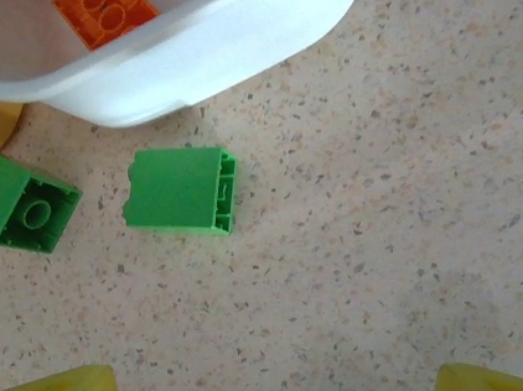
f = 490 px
Prompt: Facing the camera, which way do I nudge the orange brick seen at (x=101, y=5) so it gets nearer the green lego seen at (x=21, y=207), my left or right? Return JSON.
Response: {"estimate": "right"}

Prompt: If this photo were rotated a quarter turn clockwise, which part would the green lego seen at (x=21, y=207) end up in, bottom or top? Return JSON.
Response: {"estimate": "top"}

